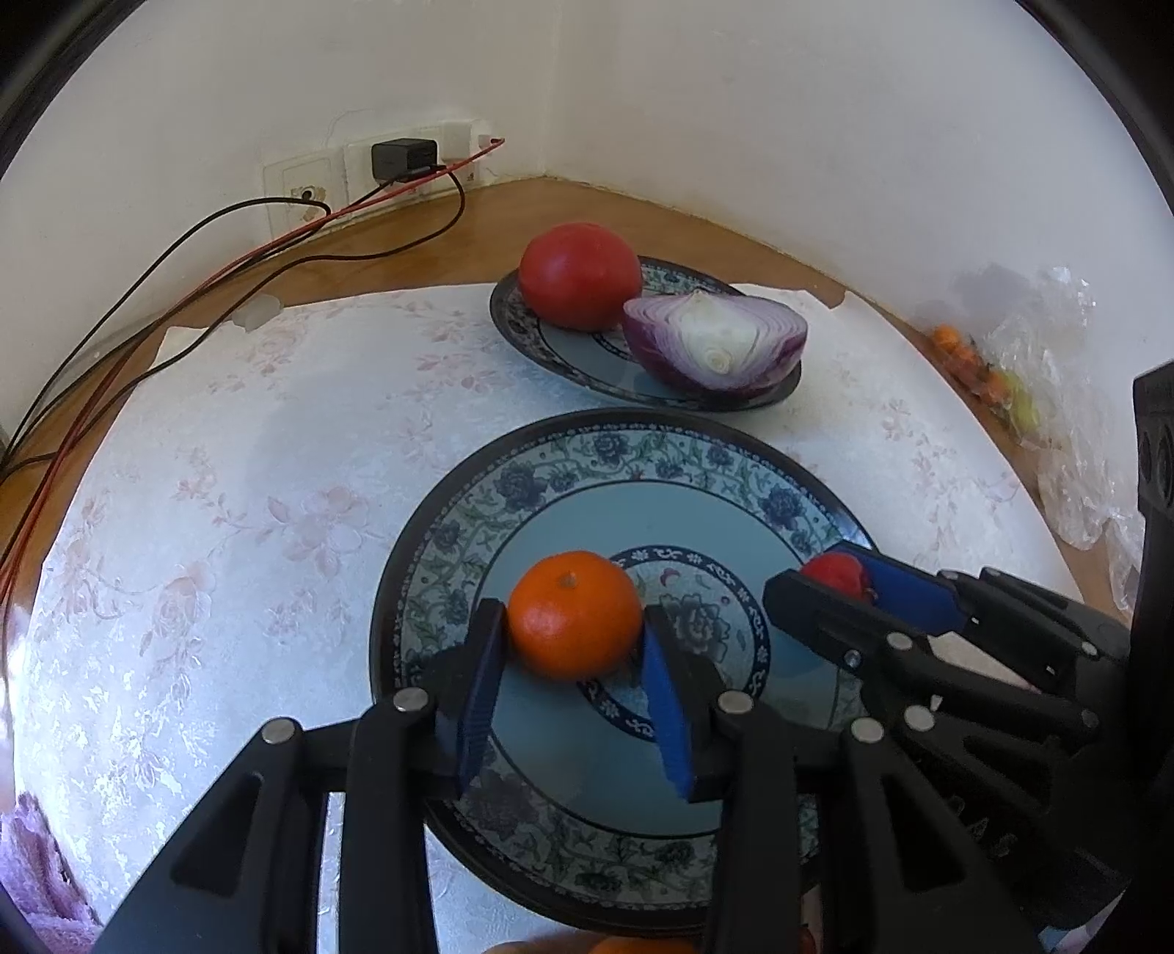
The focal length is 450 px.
width of the tangerine near x=572, y=614?
(a) 0.175 m
(b) 0.034 m
(c) 0.101 m
(d) 0.059 m
b
Depth of the tangerine near x=572, y=614 from the viewer?
(a) 0.942 m
(b) 0.217 m
(c) 0.452 m
(d) 0.104 m
d
What is the depth value of the large blue patterned plate near x=572, y=823?
(a) 0.094 m
(b) 0.155 m
(c) 0.058 m
(d) 0.035 m
a
